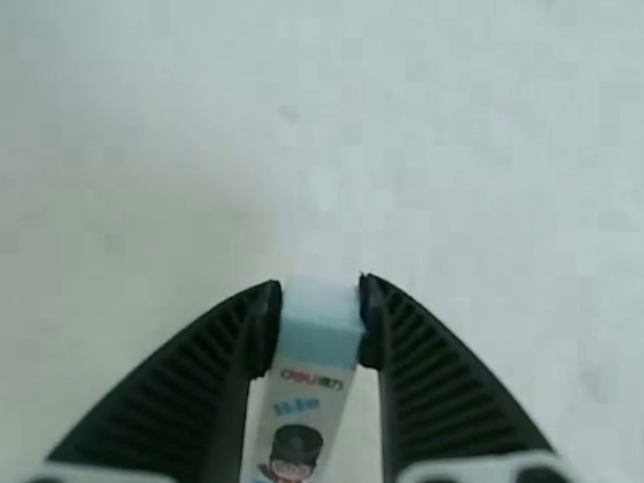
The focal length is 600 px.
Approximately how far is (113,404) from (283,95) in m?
0.10

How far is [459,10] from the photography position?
0.527ft

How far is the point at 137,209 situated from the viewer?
0.19 metres

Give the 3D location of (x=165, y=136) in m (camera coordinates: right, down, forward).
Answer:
(-0.046, -0.031, 0.179)

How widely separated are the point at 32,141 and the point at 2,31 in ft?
0.11

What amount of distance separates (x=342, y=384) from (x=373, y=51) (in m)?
0.09

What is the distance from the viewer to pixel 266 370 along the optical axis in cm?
12.3

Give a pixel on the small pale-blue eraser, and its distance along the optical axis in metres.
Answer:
(299,427), 0.132 metres

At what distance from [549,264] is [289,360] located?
0.09 meters

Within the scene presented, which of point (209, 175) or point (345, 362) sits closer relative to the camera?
point (345, 362)

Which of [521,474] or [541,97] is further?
[541,97]

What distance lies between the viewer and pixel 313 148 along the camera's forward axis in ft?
0.57

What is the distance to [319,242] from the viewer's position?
0.594ft

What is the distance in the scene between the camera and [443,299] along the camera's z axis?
18.1cm

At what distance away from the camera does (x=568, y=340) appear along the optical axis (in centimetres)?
17.9

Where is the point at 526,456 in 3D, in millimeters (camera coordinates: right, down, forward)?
(28, 29, 84)

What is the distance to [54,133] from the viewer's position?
0.18 metres

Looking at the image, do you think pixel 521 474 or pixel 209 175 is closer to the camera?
pixel 521 474
